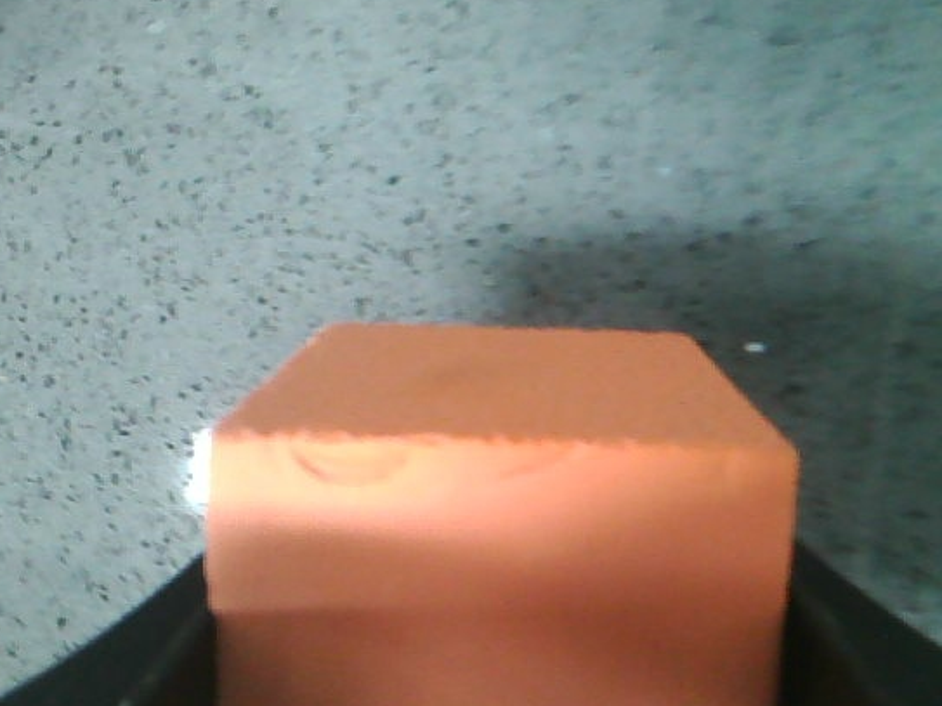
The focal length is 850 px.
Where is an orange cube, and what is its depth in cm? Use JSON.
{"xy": [497, 547], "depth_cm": 9.0}
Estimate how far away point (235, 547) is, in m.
0.090
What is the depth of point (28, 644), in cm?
20.5
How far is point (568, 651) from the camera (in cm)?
9.1
